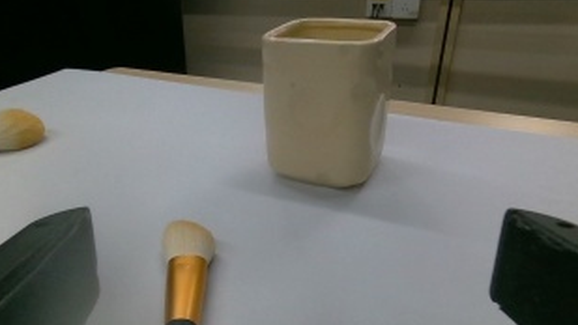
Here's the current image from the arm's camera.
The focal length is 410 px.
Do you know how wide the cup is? 8.4 cm.
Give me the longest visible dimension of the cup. 13.4 cm.
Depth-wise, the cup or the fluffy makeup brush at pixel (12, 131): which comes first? The cup.
